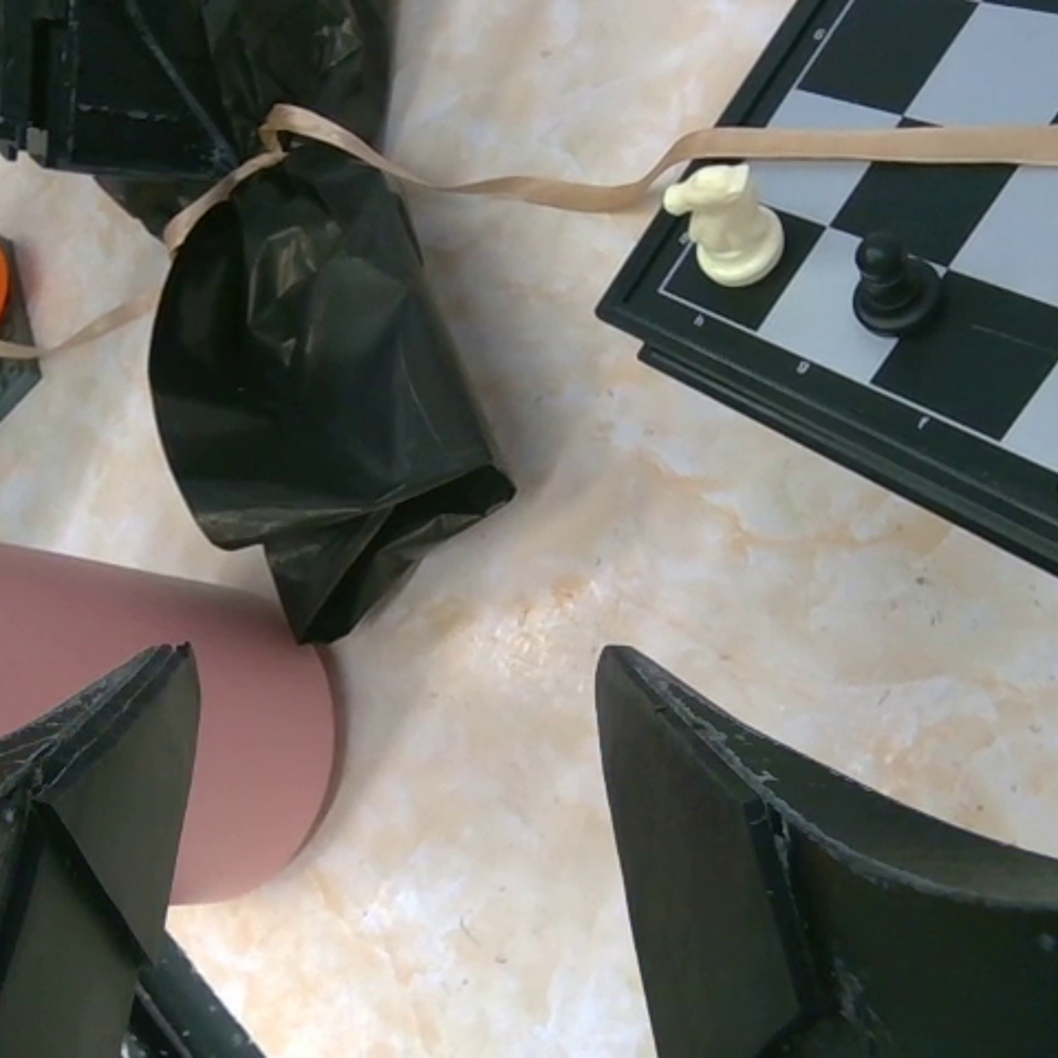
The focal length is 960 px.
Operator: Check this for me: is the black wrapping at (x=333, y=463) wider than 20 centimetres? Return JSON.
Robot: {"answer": false}
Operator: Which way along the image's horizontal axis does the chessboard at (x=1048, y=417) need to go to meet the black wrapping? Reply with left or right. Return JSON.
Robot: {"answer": "left"}
